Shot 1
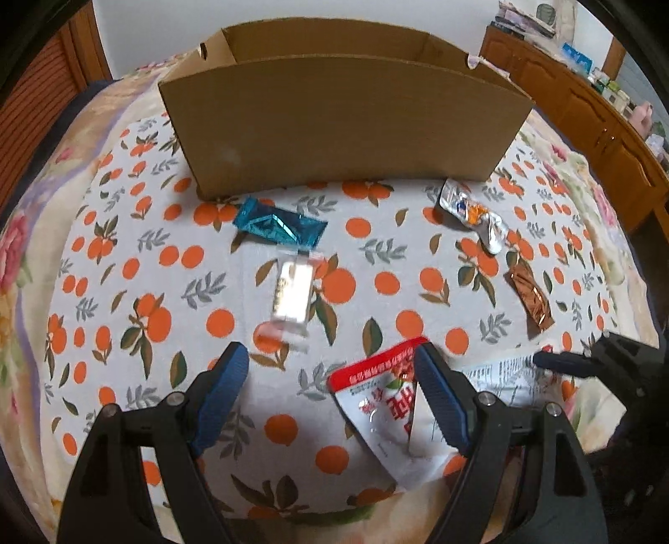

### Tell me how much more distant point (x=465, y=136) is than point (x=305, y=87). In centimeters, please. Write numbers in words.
Five centimetres.

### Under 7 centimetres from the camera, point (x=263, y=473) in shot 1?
Nope.

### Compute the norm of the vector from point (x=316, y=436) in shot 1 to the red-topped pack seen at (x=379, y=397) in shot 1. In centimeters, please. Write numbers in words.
Five centimetres.

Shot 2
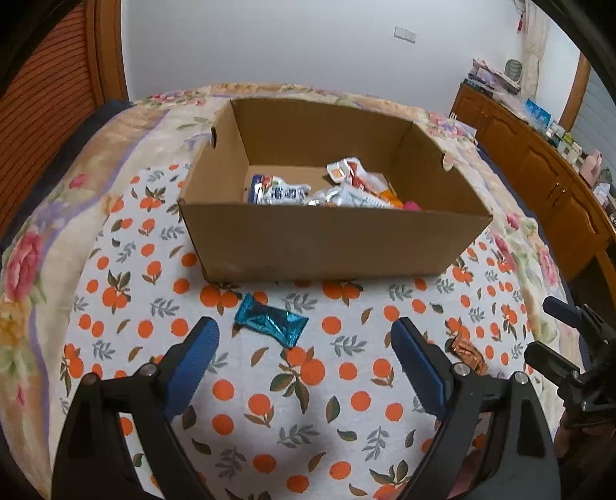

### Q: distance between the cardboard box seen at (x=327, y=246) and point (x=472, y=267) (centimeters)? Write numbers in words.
Twenty-eight centimetres.

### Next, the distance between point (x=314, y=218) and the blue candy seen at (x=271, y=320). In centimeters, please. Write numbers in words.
Eleven centimetres.

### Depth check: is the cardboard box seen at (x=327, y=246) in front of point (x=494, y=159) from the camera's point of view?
Yep.

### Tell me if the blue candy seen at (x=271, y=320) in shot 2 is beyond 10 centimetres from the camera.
Yep.

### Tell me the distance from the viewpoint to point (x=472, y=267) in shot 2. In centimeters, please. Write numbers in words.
Thirty-two centimetres.

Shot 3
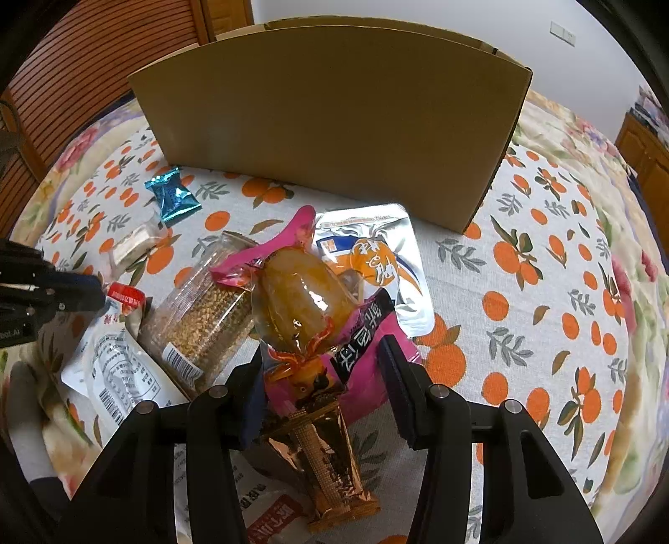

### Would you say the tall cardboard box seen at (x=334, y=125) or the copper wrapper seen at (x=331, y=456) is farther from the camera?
The tall cardboard box.

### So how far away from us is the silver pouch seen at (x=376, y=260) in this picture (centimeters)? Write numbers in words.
Fourteen centimetres.

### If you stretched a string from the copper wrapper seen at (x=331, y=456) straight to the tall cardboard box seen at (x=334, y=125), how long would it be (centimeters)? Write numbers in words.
Seventeen centimetres.

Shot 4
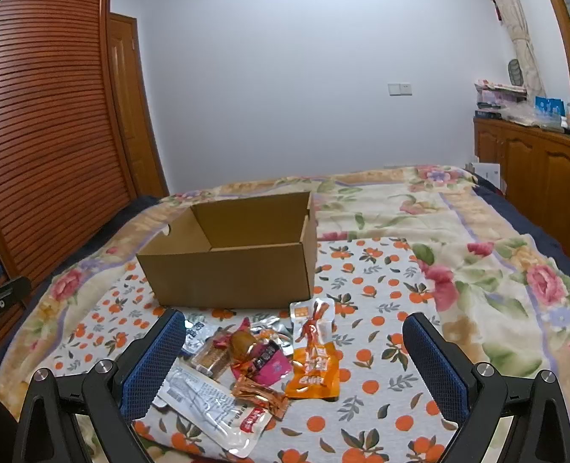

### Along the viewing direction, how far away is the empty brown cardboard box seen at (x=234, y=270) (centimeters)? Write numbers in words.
Forty centimetres.

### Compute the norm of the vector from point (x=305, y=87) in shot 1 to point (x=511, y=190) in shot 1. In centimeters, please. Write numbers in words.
Twenty-seven centimetres.

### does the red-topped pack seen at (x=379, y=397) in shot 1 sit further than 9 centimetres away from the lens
Yep.

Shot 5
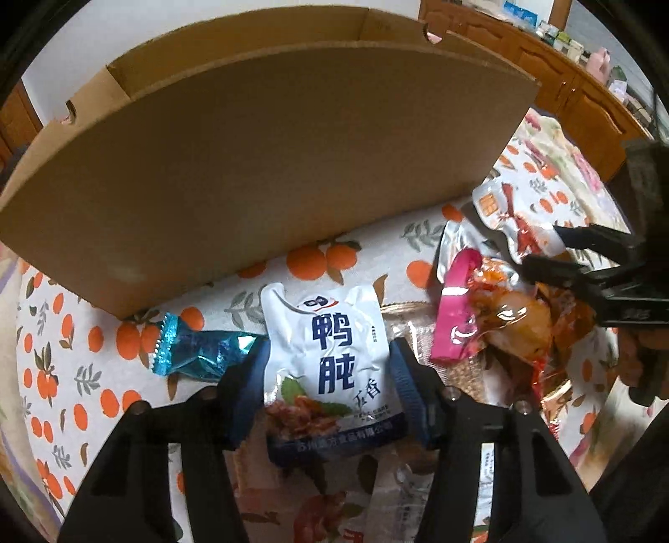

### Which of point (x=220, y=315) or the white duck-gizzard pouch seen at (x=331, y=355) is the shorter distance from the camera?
The white duck-gizzard pouch seen at (x=331, y=355).

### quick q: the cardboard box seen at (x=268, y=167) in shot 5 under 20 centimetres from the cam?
Yep.

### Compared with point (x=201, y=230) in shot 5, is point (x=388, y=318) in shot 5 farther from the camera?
Yep.

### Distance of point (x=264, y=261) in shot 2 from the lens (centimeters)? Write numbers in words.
Twenty-two centimetres.

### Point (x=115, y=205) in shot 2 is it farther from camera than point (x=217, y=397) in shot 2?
Yep.

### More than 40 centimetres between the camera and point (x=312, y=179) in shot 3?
Nope.

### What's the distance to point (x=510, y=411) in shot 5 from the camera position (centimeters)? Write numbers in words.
Six centimetres.

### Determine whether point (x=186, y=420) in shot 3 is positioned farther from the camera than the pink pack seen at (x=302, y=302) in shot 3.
Nope.

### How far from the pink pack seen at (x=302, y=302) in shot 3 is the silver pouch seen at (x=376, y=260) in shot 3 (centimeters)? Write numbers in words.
Five centimetres.

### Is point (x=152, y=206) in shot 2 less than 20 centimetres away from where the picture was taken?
Nope.

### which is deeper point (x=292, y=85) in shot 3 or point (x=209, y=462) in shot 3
Point (x=292, y=85) in shot 3.

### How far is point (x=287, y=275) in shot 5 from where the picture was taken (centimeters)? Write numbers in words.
Sixteen centimetres.

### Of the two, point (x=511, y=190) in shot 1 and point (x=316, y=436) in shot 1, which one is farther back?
Point (x=511, y=190) in shot 1.

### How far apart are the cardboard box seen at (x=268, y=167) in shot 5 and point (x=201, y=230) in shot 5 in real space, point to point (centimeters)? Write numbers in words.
Four centimetres.

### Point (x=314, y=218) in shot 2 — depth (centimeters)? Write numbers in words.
Eighteen centimetres.

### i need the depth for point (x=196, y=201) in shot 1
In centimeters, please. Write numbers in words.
Twenty-one centimetres.

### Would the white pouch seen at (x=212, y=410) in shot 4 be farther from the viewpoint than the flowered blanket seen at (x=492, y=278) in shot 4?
Nope.

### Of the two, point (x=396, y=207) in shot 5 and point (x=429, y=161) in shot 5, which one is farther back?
Point (x=396, y=207) in shot 5.

